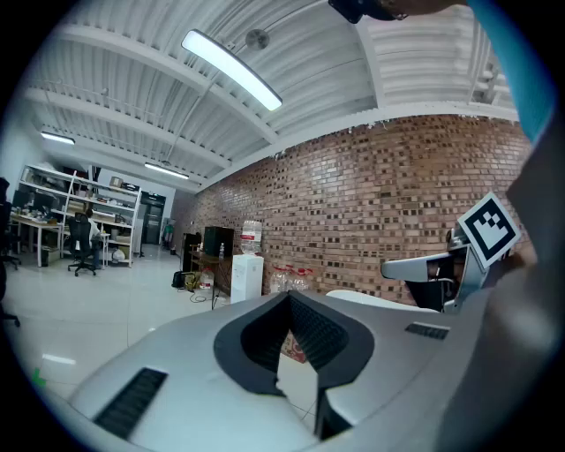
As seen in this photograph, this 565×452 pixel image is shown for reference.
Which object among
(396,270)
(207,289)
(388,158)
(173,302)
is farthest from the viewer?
(207,289)

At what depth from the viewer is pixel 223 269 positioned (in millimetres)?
2385

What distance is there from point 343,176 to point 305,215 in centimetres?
63.0

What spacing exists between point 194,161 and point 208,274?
116.83 inches

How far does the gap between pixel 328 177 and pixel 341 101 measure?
46.70 inches

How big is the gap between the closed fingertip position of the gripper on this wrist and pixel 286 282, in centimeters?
132.3

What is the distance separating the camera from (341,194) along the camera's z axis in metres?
1.346

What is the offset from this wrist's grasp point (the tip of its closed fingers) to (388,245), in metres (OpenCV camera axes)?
(0.910, 0.177, 0.893)

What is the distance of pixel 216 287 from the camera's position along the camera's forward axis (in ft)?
7.987

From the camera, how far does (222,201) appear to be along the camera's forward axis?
2886 millimetres

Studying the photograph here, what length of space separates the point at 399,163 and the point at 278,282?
68.30 inches

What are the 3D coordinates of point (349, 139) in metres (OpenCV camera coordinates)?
(0.763, -0.977, 1.373)

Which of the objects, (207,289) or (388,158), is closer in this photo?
(388,158)

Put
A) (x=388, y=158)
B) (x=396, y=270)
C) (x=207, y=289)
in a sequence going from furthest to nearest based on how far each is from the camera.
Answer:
(x=207, y=289) → (x=388, y=158) → (x=396, y=270)

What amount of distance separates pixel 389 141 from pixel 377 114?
0.466 m

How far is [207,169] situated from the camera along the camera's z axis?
3567 mm

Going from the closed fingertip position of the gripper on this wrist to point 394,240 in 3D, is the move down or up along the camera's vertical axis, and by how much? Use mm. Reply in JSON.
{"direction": "down", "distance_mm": 129}

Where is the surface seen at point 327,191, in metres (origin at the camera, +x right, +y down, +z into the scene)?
(0.467, -0.327, 1.451)

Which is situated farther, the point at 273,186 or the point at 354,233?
the point at 273,186

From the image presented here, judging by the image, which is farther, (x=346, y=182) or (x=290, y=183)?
(x=290, y=183)

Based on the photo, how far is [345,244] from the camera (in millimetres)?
1238

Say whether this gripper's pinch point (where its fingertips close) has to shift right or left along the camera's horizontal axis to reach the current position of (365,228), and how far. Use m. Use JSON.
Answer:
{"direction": "right", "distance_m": 0.750}

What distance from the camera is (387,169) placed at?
1.092 meters

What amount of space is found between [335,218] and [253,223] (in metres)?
1.001

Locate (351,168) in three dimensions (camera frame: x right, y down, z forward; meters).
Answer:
(0.721, -0.567, 1.316)

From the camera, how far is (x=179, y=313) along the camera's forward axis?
124.1cm

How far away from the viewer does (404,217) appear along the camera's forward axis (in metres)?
0.953
